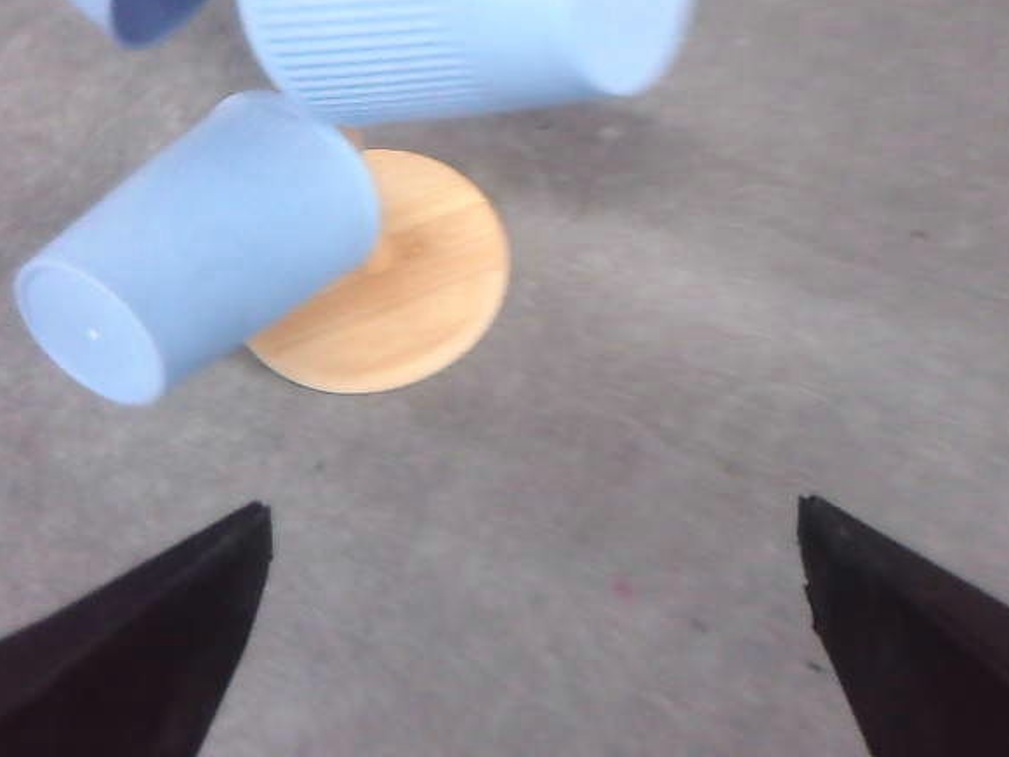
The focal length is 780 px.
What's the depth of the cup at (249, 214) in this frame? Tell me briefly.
I'd estimate 26.4 cm.
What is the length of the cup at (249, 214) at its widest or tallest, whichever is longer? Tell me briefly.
Best guess, 12.4 cm.
